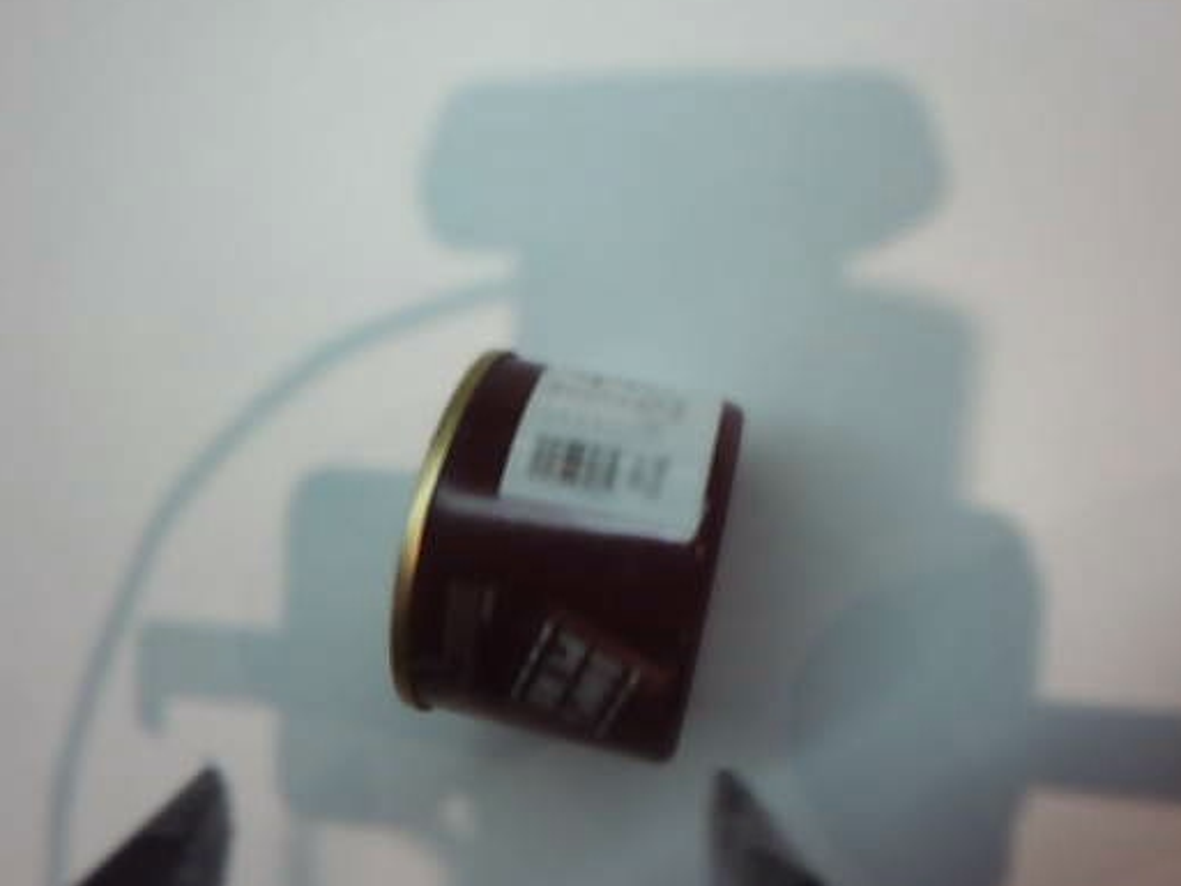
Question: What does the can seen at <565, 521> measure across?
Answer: 37 millimetres

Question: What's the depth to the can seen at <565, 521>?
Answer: 125 millimetres

